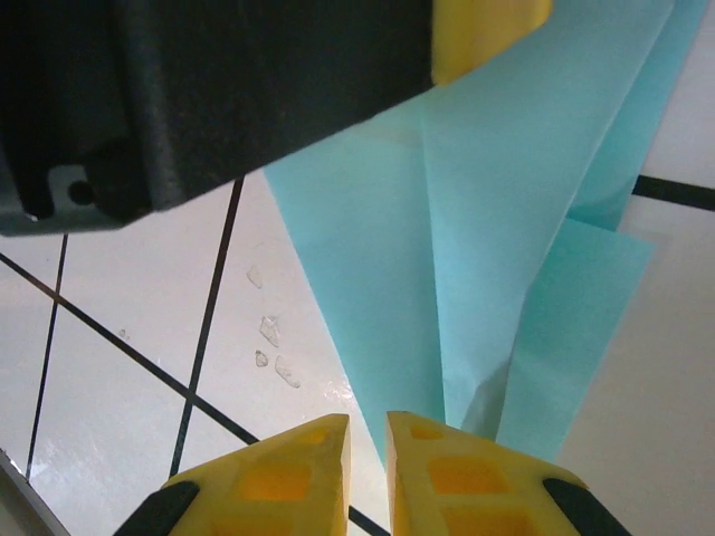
Of the spot at <664, 120> and the spot at <125, 366>, which one is farther from the camera? Reply in plain English. -> The spot at <125, 366>, I'd say.
Which is the far one, the spot at <351, 400> or the spot at <637, 154>? Reply in plain English. -> The spot at <351, 400>, by depth.
Of the two, the spot at <118, 498> and the spot at <563, 344>, which is closest to the camera? Reply in plain English. -> Should be the spot at <563, 344>.
Find the distance between the spot at <551, 343> and the camera. I need it in inches. No need to be exact. Reply in plain English. -> 3 inches or so.
Length of the straight line joining the spot at <125, 366> and the spot at <637, 154>, in inches? No need to be exact. Reply in plain English. -> Somewhere around 7 inches.
